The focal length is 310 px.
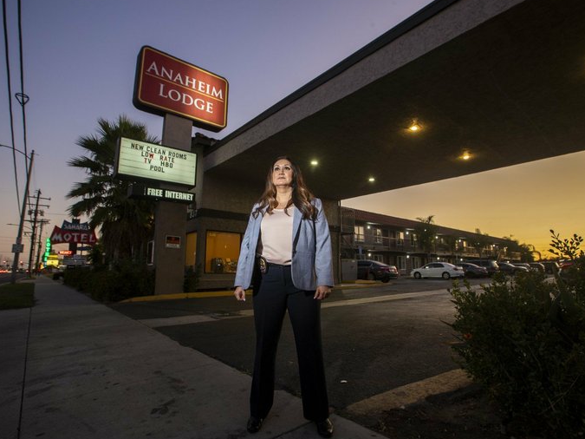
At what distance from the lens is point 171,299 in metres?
11.0

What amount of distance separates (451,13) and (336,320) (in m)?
6.18

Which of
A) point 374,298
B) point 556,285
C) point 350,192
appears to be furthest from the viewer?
point 350,192

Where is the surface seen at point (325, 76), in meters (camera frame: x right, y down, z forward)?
(0.87, -3.74, 8.20)

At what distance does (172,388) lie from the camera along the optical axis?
9.03 ft

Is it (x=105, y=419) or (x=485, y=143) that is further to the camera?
(x=485, y=143)

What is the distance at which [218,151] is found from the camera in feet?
43.4

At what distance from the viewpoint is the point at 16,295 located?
1215 cm

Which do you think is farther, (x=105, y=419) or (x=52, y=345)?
(x=52, y=345)

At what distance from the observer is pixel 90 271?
1565 cm

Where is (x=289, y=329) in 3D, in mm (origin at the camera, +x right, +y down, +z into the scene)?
(-40, 1822, 5237)

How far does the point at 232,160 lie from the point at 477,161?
32.2 ft

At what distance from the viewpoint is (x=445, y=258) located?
4967cm

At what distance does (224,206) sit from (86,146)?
7055 millimetres

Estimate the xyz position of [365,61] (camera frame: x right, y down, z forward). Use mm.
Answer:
(1703, -3696, 7280)

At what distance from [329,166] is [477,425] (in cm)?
1170

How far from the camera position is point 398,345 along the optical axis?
4.21m

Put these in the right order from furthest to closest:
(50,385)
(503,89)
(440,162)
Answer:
(440,162) > (503,89) > (50,385)

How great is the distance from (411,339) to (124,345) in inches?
158

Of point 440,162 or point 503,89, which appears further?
point 440,162

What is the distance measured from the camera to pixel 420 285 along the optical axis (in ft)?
59.1

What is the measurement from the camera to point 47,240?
50.3 m

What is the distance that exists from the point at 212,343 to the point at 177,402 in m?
1.93
